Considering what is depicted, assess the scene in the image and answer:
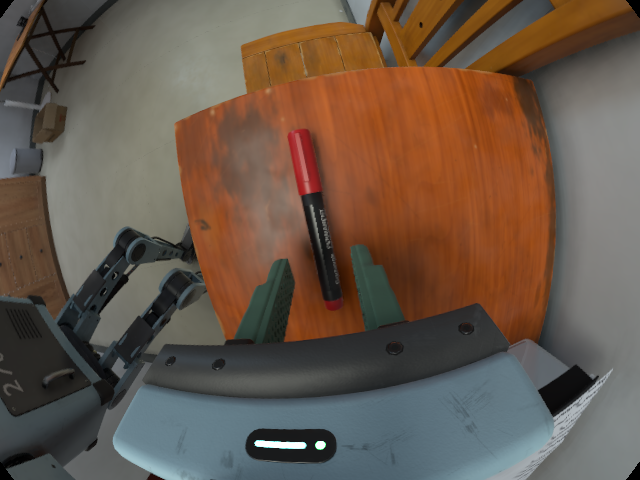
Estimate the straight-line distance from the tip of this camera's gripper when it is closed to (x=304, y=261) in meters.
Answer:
0.039

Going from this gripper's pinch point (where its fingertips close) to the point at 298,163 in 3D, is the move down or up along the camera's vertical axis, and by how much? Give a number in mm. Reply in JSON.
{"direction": "up", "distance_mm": 70}

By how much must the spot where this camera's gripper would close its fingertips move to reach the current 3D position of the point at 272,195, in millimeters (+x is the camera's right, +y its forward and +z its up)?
(-38, 28, 51)

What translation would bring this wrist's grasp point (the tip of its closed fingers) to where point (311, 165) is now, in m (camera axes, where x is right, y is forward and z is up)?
(-0.007, 0.006, 0.068)

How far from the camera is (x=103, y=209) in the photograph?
3.382ft

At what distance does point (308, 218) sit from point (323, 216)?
11 mm

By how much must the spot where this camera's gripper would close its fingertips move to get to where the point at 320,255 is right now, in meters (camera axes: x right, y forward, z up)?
(-0.001, 0.018, 0.005)

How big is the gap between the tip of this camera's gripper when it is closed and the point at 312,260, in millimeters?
37

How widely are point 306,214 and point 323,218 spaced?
0.041 ft

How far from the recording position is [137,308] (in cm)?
114.6

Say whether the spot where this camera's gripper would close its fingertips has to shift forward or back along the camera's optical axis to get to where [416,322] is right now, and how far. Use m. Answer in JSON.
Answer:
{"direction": "back", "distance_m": 0.092}

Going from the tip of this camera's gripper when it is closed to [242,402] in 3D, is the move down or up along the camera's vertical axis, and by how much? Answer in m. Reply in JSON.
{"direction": "down", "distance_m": 0.023}

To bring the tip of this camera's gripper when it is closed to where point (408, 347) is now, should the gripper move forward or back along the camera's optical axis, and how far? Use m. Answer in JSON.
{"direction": "back", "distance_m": 0.099}

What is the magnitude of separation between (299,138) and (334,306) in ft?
0.418

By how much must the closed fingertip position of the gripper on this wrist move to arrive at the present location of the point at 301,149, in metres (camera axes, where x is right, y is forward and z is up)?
(-0.014, 0.000, 0.078)

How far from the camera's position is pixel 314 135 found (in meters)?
0.169

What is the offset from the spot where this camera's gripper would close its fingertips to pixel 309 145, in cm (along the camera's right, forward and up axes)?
(-0.8, 0.4, 8.3)

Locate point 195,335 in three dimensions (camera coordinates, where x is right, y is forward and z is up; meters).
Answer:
(-0.714, 1.138, -0.548)

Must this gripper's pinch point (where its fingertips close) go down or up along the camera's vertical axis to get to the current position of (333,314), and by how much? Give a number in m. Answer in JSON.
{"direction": "down", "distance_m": 0.048}

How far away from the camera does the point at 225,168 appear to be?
177mm
